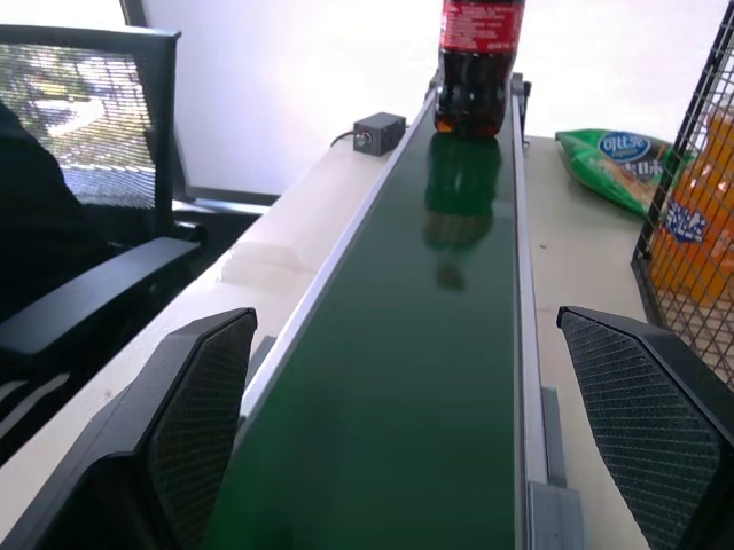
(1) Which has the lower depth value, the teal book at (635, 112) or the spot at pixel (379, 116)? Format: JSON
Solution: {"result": null}
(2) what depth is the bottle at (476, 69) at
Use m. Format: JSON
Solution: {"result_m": 0.335}
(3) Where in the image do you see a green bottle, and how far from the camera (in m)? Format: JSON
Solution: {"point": null, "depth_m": null}
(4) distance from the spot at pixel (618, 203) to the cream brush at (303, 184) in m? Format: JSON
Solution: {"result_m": null}
